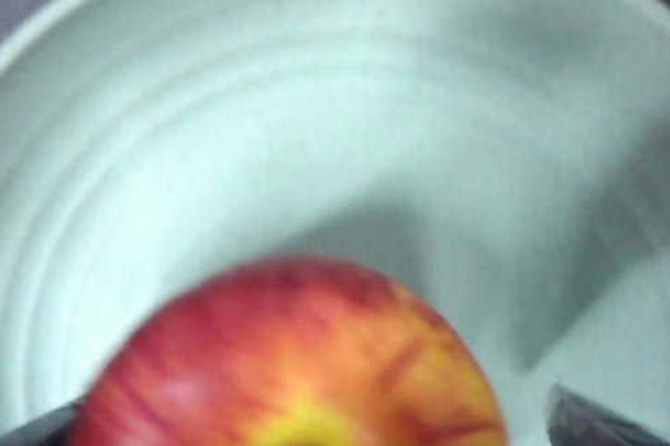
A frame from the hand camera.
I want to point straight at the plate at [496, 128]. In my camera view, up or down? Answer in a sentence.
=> To be aimed dead at the plate at [496, 128], I should move in my camera view up.
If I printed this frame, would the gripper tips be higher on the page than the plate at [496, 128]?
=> No.
